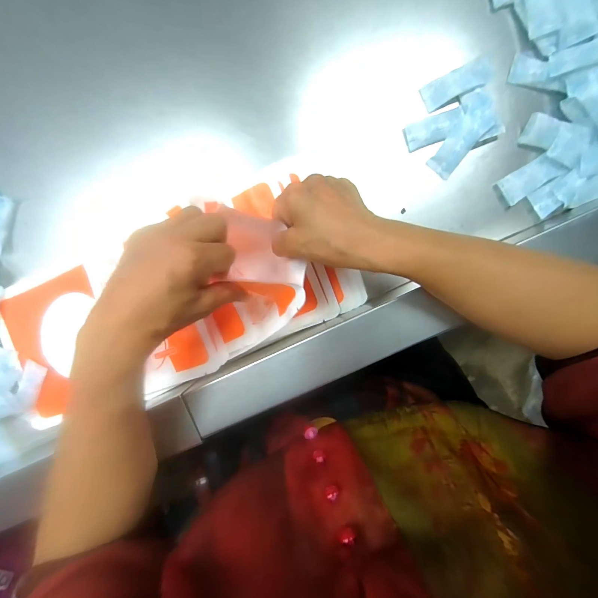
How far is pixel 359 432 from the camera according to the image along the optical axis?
24.0cm

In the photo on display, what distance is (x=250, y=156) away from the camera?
0.844 meters

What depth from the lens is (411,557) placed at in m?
0.156

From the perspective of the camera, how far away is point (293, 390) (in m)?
0.288

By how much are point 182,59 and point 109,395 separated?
763 millimetres

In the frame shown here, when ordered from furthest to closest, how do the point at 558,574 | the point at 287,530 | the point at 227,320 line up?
the point at 227,320
the point at 287,530
the point at 558,574

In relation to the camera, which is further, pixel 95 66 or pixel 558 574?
pixel 95 66

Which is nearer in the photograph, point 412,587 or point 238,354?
point 412,587

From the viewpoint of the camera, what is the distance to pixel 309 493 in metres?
0.205

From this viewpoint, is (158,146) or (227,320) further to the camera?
(158,146)

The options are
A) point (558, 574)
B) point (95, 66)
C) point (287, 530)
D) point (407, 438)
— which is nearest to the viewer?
point (558, 574)

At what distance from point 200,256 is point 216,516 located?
192 mm

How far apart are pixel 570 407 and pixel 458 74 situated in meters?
0.321

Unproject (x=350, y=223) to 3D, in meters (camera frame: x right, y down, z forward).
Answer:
(0.038, -0.056, 0.223)

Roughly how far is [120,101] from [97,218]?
0.809 feet

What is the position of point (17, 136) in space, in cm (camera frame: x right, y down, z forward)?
(-47.1, -27.3, 50.3)

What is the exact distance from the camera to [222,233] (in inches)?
9.35

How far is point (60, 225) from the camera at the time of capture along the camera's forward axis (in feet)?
1.974

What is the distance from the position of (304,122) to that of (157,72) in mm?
374

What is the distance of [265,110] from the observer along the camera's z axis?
80.7 cm

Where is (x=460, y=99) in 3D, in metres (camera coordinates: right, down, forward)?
(0.167, -0.207, 0.312)

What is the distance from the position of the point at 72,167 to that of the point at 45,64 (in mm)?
163

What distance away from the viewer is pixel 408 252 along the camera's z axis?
21.7cm
